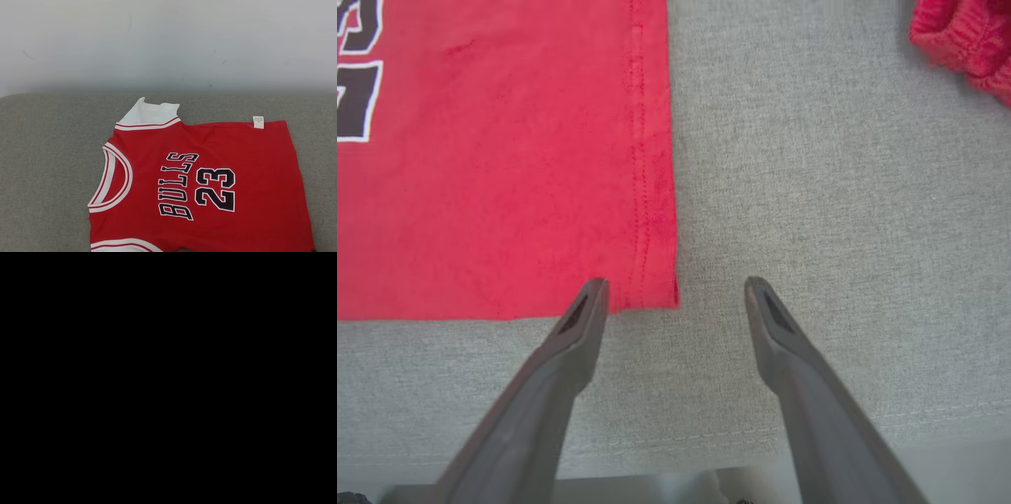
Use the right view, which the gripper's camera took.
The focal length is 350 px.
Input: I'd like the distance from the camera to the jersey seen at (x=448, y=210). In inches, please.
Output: 6.2 inches.
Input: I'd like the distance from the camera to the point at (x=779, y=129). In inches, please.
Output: 5.9 inches.
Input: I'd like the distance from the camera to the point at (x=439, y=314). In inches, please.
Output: 6.1 inches.
